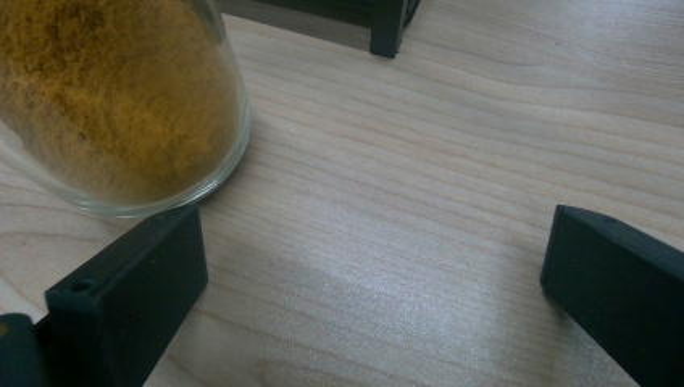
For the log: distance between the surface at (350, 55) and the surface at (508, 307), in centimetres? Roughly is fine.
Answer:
8 centimetres
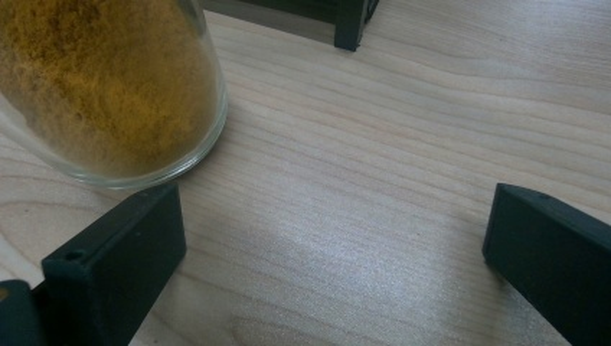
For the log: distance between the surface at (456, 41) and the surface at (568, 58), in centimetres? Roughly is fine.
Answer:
4 centimetres
